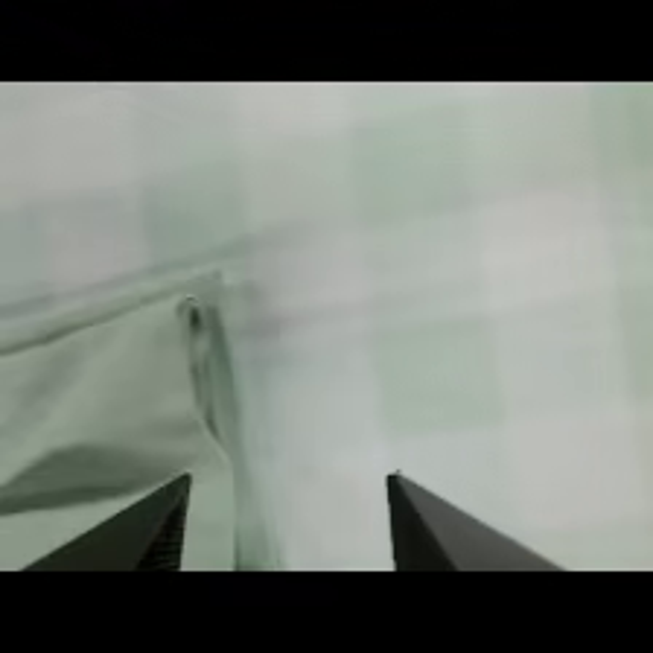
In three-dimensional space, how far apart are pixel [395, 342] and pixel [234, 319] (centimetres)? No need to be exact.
6
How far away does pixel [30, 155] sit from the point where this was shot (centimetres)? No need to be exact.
28
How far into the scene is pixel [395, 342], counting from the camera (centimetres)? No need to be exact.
24
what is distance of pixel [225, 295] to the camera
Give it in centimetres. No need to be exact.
26
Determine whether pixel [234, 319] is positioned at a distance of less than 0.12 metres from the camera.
No.
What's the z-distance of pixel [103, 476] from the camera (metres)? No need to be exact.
0.26
